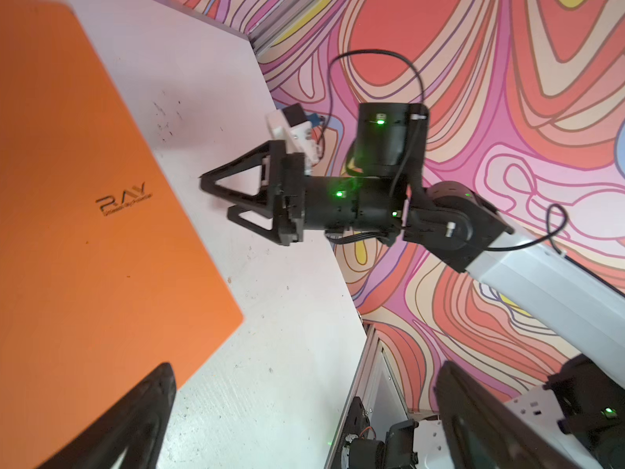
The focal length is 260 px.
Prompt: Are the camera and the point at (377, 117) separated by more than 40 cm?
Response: No.

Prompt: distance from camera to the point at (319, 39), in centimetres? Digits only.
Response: 56.9

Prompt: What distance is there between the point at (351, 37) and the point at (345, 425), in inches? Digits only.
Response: 28.0

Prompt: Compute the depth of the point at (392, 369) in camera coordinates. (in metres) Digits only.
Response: 0.758

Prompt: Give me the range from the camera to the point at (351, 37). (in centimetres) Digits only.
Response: 54.4

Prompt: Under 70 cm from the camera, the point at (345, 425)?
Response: Yes.

